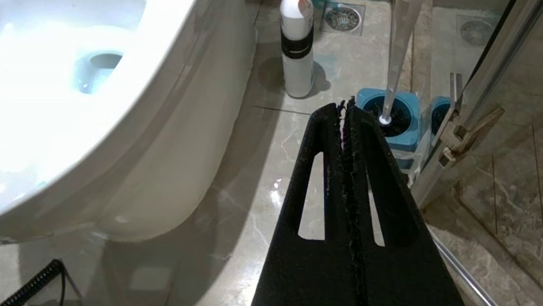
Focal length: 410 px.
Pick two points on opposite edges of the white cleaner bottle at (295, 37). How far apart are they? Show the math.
Actual span ≈ 5.7 cm
Edge pixels: (281, 37), (312, 37)
Span in the image = 312 - 281 = 31 px
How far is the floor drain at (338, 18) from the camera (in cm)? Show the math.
Actual span ≈ 8.7 cm
Edge pixels: (324, 17), (360, 20)
Span in the image = √((360 - 324)² + (20 - 17)²) = 36 px
Depth = focal length · actual span / span in the image = 410 · 8.7 / 36 = 99.1 cm
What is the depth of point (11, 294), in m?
0.696
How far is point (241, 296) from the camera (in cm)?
69.4
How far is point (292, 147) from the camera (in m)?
0.827
